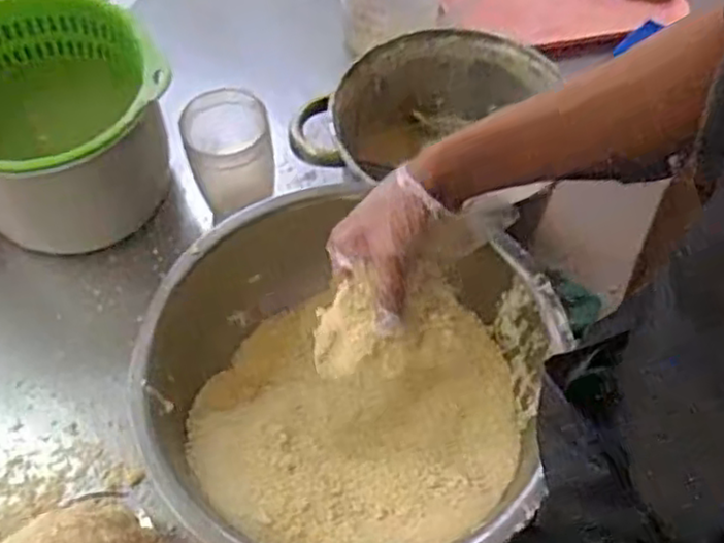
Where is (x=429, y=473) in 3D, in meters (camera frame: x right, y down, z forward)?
(0.056, 0.165, 0.560)

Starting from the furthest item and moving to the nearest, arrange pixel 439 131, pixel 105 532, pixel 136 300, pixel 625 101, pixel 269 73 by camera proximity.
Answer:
pixel 269 73 → pixel 439 131 → pixel 136 300 → pixel 625 101 → pixel 105 532

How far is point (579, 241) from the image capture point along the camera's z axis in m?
0.763

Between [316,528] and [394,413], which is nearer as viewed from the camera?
[316,528]

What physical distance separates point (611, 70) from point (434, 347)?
23.4 cm

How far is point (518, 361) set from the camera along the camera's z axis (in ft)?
2.023

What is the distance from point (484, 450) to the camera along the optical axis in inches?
22.80

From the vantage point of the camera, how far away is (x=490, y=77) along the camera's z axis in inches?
31.47

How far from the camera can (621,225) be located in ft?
2.489

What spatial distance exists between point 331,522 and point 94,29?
56.9 cm

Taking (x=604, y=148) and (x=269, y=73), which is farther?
(x=269, y=73)

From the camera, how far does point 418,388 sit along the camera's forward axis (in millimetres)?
639

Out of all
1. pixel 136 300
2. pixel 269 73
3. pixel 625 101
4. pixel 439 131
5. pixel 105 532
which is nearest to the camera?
pixel 105 532

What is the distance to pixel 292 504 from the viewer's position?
0.536 m

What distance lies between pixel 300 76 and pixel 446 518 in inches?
31.89

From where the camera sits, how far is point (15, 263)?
29.17 inches

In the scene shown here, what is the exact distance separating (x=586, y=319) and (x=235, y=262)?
0.344 m

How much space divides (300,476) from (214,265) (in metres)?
0.208

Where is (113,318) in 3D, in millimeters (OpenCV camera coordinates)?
(-249, 50, 712)

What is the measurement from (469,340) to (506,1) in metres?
0.555

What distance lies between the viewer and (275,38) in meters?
1.135

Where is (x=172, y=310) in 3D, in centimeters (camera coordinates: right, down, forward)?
(-16.5, 3.6, 62.1)

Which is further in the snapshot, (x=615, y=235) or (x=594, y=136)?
(x=615, y=235)
